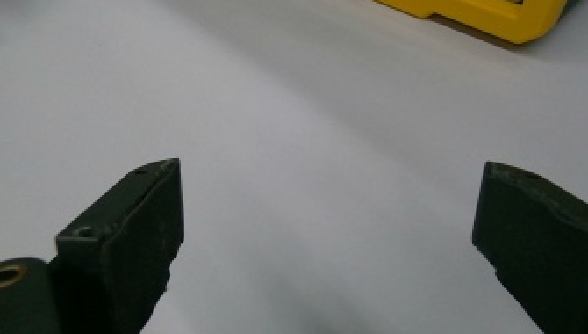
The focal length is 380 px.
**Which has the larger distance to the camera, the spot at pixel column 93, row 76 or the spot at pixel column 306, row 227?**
The spot at pixel column 93, row 76

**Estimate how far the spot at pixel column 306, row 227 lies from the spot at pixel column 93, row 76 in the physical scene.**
19.0 cm

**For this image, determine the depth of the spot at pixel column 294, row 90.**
23.1 cm

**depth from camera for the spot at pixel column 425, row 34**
25.4 cm

